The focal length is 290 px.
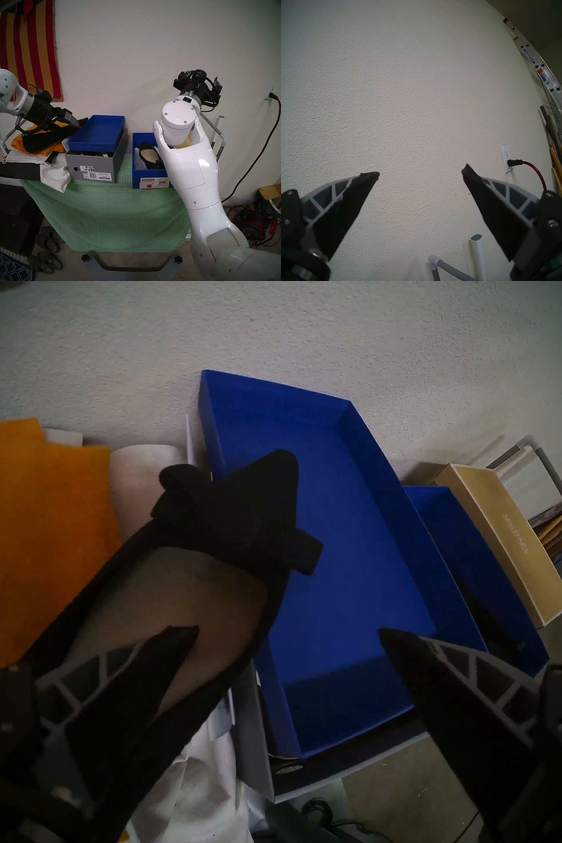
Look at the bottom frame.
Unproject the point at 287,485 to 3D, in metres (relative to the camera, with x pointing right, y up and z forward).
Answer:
(0.003, 0.041, 0.149)

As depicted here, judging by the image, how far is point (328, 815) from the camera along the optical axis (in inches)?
36.21

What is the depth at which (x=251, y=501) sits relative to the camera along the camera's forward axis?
0.442ft

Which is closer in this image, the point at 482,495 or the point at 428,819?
the point at 482,495

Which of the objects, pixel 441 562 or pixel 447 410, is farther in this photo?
pixel 447 410

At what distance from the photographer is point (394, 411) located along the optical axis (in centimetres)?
35.4

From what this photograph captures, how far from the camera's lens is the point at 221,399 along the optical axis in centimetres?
26.0

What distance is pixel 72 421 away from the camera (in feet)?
0.80

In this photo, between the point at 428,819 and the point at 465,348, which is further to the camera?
the point at 428,819

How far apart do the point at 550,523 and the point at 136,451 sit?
1.88 m

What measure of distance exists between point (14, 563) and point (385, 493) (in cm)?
29.4

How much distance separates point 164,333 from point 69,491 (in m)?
0.15

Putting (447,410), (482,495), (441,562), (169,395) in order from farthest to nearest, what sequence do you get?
1. (482,495)
2. (447,410)
3. (169,395)
4. (441,562)

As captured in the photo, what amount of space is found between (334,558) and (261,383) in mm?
188

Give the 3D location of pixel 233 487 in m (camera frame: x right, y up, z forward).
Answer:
(-0.023, 0.036, 0.135)

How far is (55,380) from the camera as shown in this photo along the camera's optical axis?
19.9 centimetres

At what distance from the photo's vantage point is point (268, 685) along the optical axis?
0.475 feet

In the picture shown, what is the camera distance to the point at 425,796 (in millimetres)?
1125

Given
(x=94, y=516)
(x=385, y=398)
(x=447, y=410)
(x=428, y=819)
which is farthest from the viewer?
(x=428, y=819)

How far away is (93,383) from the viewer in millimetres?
217

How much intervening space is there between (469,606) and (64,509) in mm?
455

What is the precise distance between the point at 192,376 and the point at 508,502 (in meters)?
0.53

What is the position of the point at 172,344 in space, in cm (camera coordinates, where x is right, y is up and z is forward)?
(-9.1, 18.1, 21.0)
